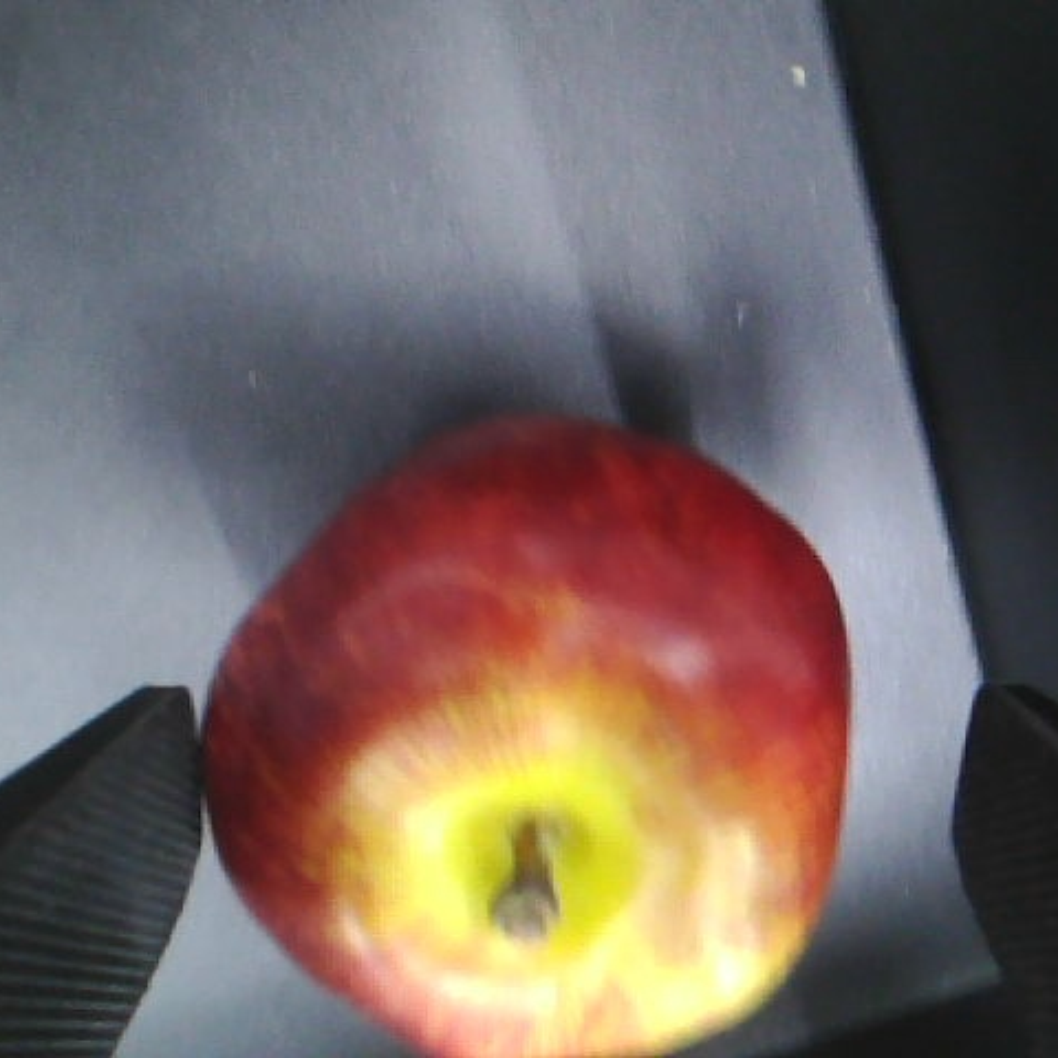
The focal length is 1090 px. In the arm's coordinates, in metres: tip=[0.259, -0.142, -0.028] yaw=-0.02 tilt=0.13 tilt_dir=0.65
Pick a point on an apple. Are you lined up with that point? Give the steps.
Apple: pixel (527, 739)
Going straight down, the gripper lands at: (597, 775)
Error right in the picture ≈ -0.008 m
Error up in the picture ≈ 0.011 m
Picture right, in the arm's axes = (cos(yaw), sin(yaw)) = (cos(-0.02), sin(-0.02)) = (1.000, -0.020)
Picture up, in the arm's axes = (-sin(yaw), cos(yaw)) = (0.020, 1.000)
Move = error right × picture right + error up × picture up = -0.008 × (1.000, -0.020) + 0.011 × (0.020, 1.000) = (-0.008, 0.011) m
Goal = tip + move = (0.259, -0.142) + (-0.008, 0.011) = (0.251, -0.131) m
Distance to move = √((-0.008)² + 0.011²) = 0.014 m
Lined up (within 0.02 m)? 0.014 < 0.02, so yes
